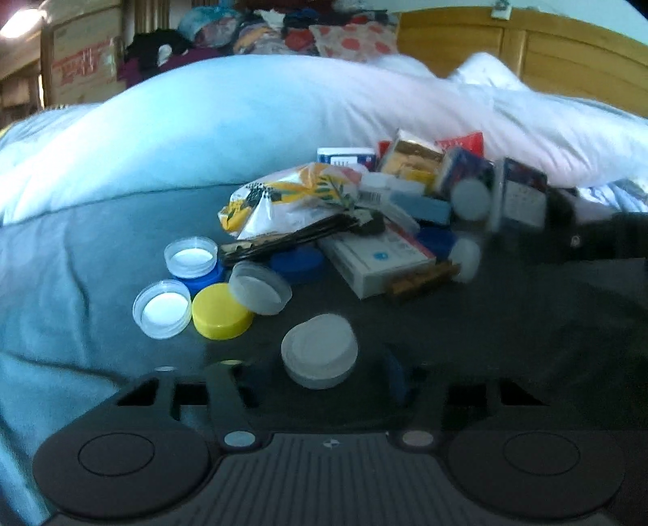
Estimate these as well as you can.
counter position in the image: Counter not visible.
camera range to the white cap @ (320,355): 0.134 meters.
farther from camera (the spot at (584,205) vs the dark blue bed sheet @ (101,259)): The spot at (584,205).
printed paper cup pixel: Not in this picture.
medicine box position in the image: (376,259)
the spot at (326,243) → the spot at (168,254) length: 0.123 meters.
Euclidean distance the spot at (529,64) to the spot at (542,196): 1.001 meters.
